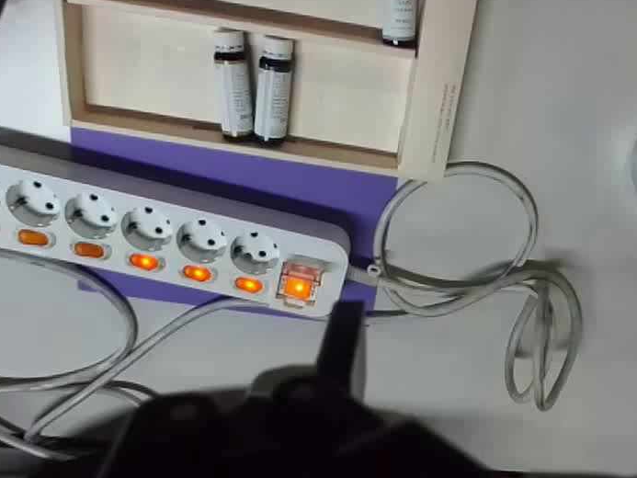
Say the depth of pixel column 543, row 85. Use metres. 0.513 metres.
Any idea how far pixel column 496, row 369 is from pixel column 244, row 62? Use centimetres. 36.3 centimetres.
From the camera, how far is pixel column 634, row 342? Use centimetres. 61.1 centimetres.
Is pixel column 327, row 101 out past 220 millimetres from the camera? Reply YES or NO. YES.
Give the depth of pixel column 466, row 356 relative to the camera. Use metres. 0.630 metres.
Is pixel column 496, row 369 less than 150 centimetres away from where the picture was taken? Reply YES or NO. YES.
